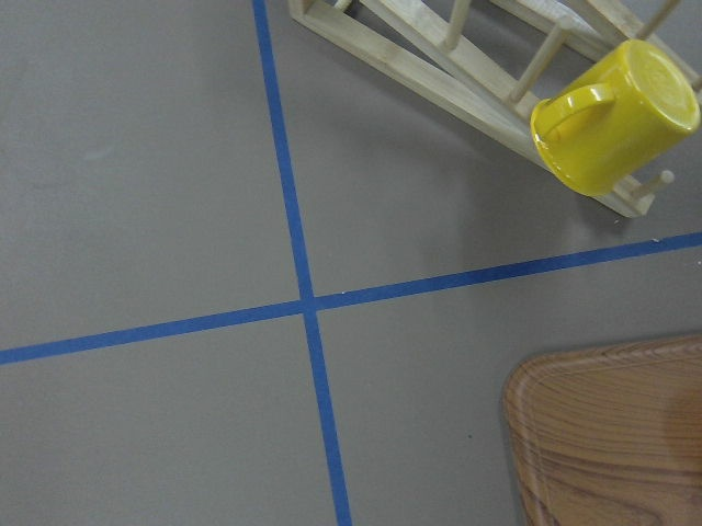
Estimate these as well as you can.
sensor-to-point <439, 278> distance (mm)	378
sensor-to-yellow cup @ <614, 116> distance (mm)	296
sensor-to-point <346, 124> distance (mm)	401
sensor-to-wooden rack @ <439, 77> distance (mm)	392
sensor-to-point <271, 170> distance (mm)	396
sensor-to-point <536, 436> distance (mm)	349
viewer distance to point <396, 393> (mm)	363
